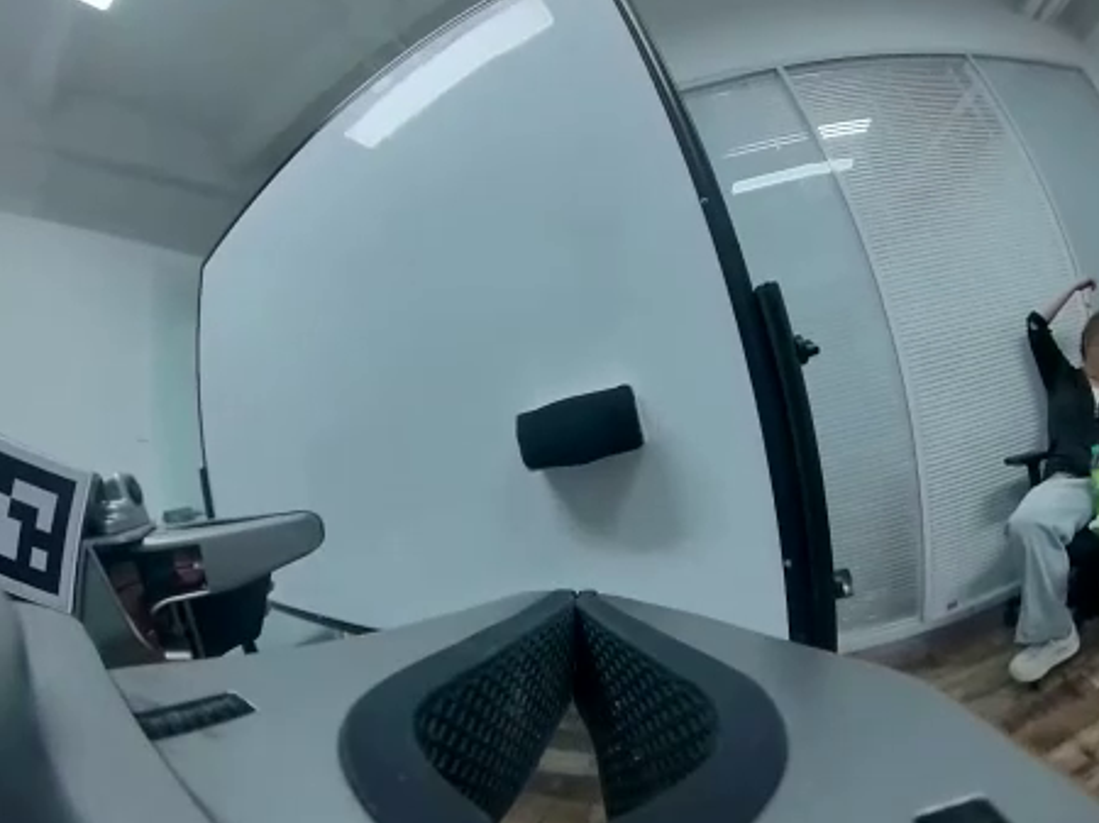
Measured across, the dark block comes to 5.5 cm.
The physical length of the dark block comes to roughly 10.4 cm.
